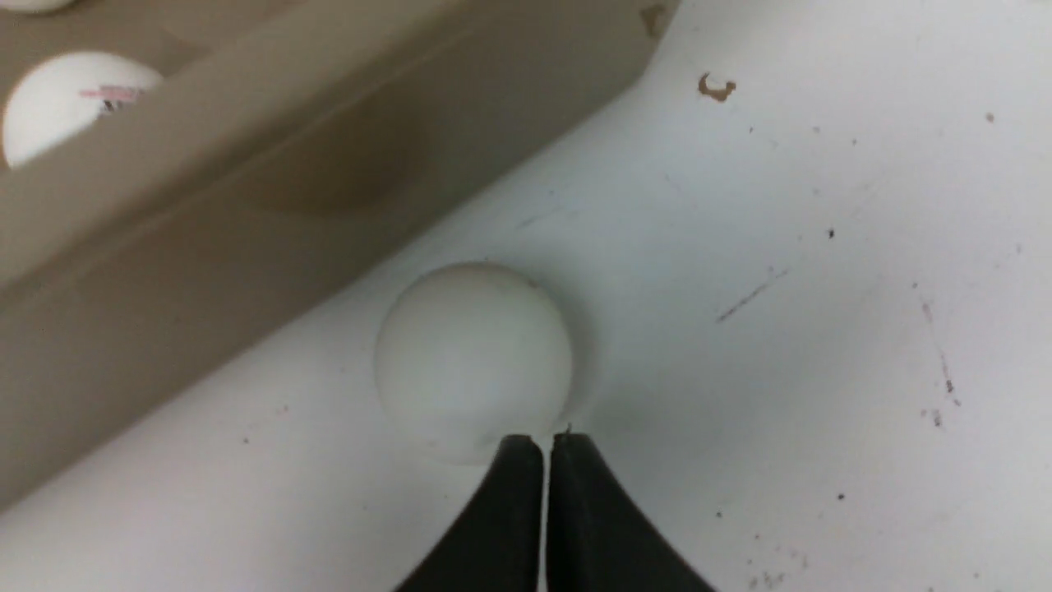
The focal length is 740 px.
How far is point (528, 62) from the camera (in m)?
0.138
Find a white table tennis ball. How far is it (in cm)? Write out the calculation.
Pixel: (472, 346)
Endpoints: (381, 403), (562, 320)
Size in pixels = √((562 − 381)² + (403 − 320)²) = 199 px
Physical size ≈ 4.0 cm
Depth = focal length × physical size / size in pixels = 740 × 4.0 / 199 = 14.9 cm
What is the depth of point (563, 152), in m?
0.199
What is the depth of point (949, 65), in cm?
21.1
